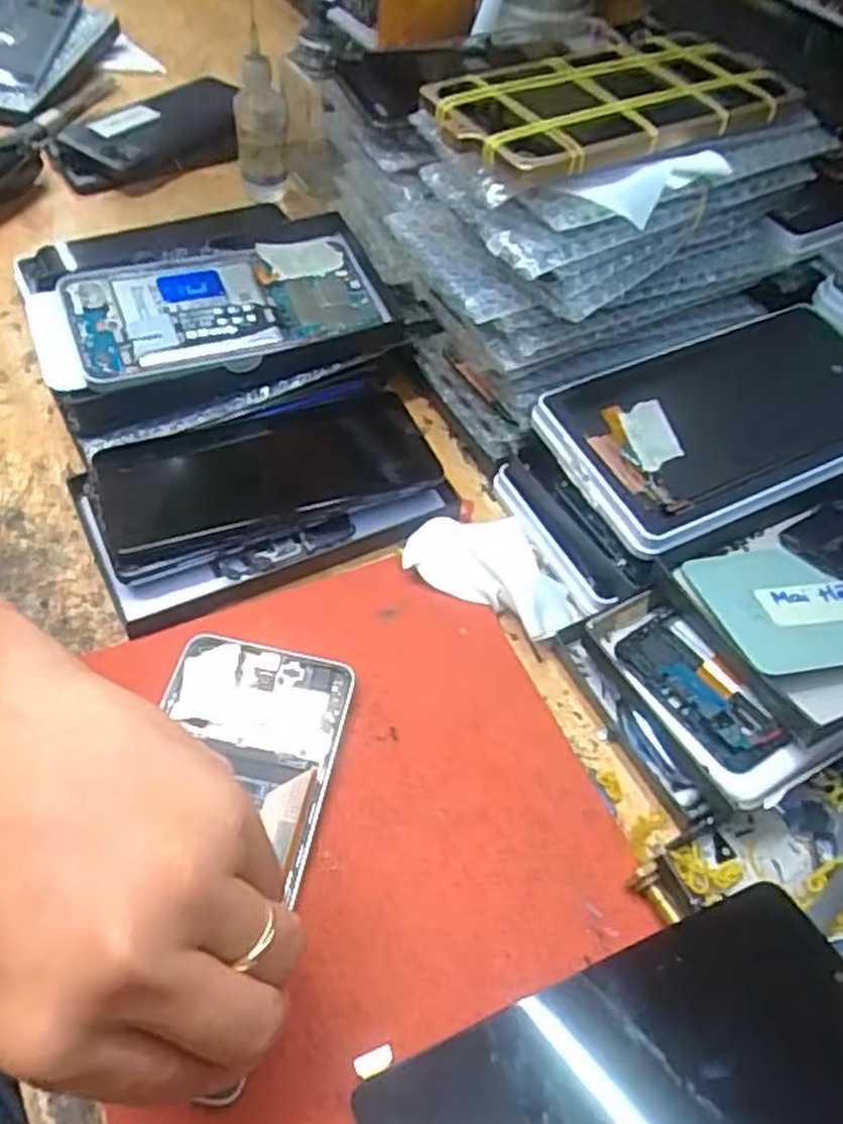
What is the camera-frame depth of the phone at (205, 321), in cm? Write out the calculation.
Edge pixels: (71, 338), (368, 277)
True span across the line of sight: about 16.2 cm
Apparent span = sqrt((368 - 71)^2 + (338 - 277)^2) = 303 px
Focal length: about 800 px
Distance from the camera = focal length * true span / apparent span = 800 * 16.2 / 303 = 42.8 cm
